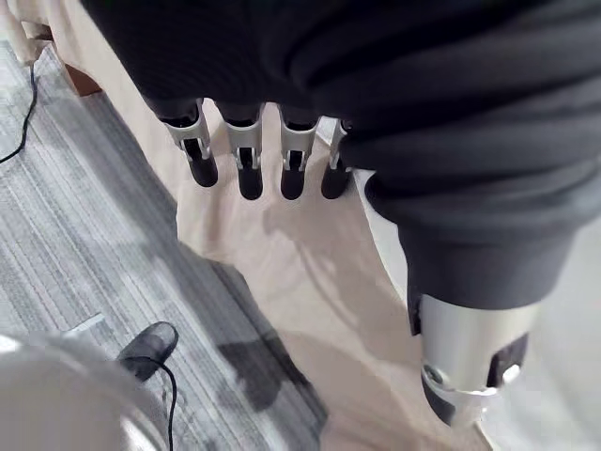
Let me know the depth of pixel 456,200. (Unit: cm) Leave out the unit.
5.7
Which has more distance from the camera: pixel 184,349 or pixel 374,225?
pixel 184,349
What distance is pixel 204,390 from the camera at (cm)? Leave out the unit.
53.3
